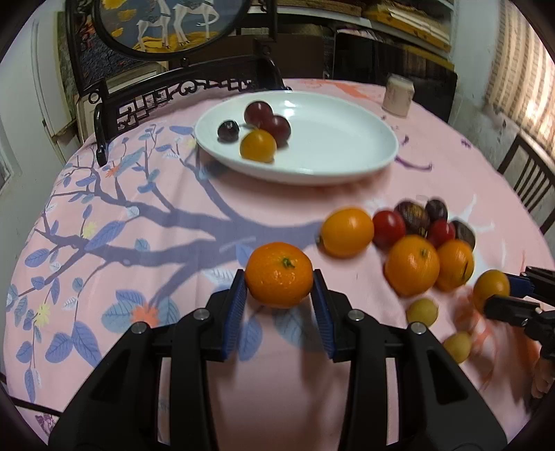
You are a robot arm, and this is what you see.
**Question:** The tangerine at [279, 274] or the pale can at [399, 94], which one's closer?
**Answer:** It's the tangerine.

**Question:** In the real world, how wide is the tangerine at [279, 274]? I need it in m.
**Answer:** 0.036 m, roughly.

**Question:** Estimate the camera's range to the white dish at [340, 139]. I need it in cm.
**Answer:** Depth: 26.8 cm.

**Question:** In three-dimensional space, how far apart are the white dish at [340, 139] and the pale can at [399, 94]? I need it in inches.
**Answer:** Around 9.8 in.

